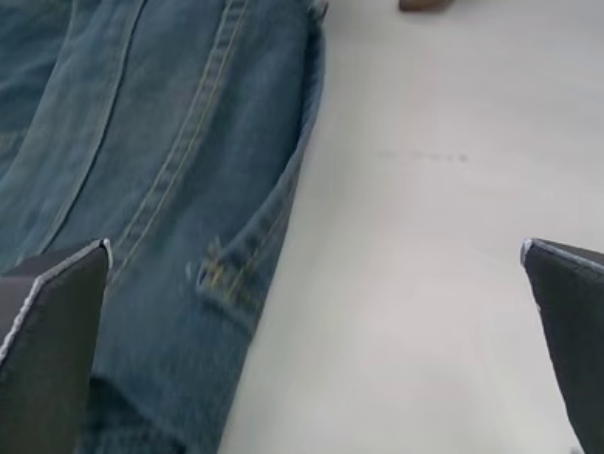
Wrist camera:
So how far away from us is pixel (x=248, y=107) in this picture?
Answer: Depth: 238 millimetres.
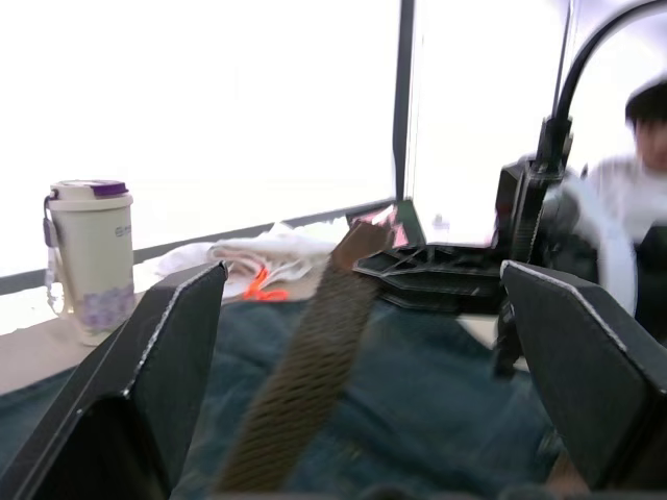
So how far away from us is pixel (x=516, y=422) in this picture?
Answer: Depth: 325 millimetres.
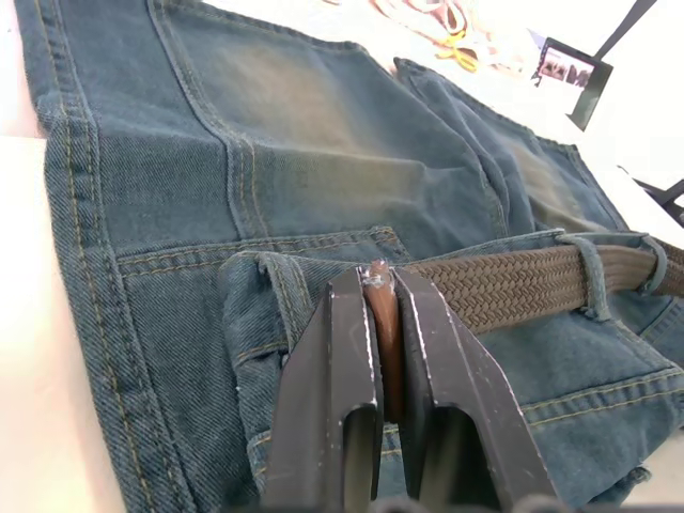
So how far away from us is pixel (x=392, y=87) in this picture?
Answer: Depth: 365 millimetres.
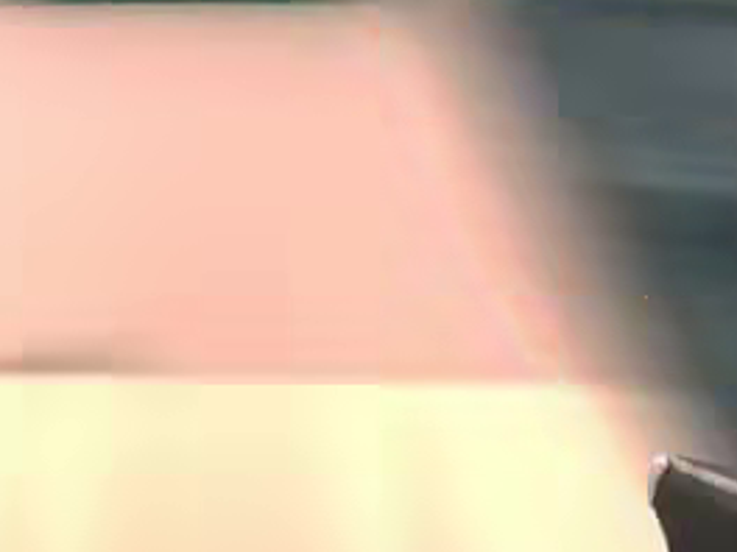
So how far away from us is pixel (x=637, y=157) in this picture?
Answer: Depth: 360 millimetres.
